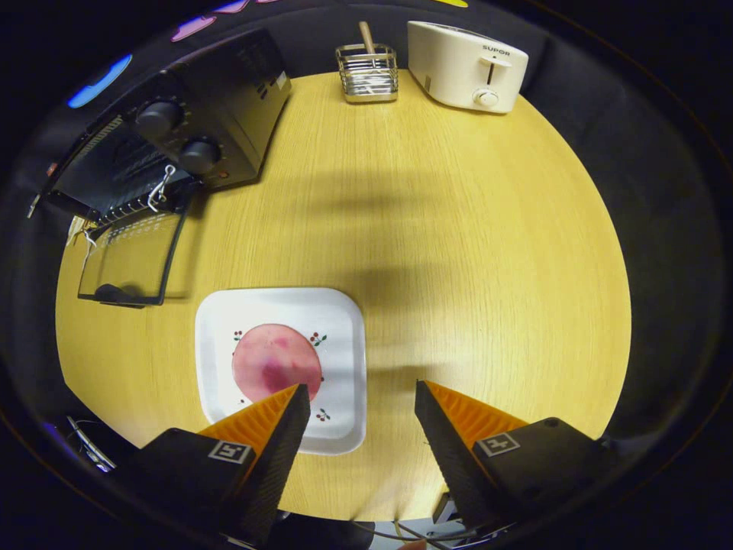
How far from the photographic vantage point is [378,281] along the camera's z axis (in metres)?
0.19

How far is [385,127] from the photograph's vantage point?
232mm

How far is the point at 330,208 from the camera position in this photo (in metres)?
0.21

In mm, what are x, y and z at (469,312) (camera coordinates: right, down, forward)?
(80, 34, 179)

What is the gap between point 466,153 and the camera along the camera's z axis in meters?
0.21

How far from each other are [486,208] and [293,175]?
19.1cm

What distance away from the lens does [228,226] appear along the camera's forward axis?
221mm

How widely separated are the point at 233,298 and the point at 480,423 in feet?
0.71

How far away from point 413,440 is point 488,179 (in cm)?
28.0

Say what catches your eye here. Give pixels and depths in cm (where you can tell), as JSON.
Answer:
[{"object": "small wire rack", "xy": [366, 72]}, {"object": "table", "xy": [476, 244], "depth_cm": 18.7}, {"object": "black toaster oven", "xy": [201, 126], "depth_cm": 12.9}, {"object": "cream pop-up toaster", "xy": [468, 65]}, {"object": "white square plate", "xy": [342, 321], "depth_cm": 18.7}]

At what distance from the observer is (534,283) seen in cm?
17.6

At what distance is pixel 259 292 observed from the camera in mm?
196

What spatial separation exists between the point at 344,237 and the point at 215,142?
0.16 m

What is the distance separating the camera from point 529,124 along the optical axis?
22.3 cm

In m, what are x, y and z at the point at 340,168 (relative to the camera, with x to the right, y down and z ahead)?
(-0.025, -0.121, 0.222)
